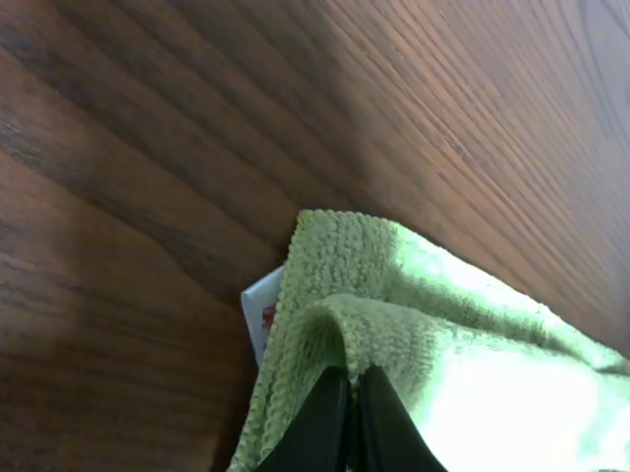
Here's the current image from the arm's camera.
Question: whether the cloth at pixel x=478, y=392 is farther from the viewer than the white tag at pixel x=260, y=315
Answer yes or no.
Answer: yes

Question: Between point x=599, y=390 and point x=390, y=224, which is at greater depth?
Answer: Point x=599, y=390 is further away.

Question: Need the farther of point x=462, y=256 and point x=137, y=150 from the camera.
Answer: Farther: point x=462, y=256

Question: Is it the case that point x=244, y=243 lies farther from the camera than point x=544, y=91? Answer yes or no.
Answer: no

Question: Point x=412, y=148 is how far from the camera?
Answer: The depth is 5.9 inches.

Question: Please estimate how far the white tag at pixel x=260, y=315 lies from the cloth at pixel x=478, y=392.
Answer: Estimated: 3.2 inches.

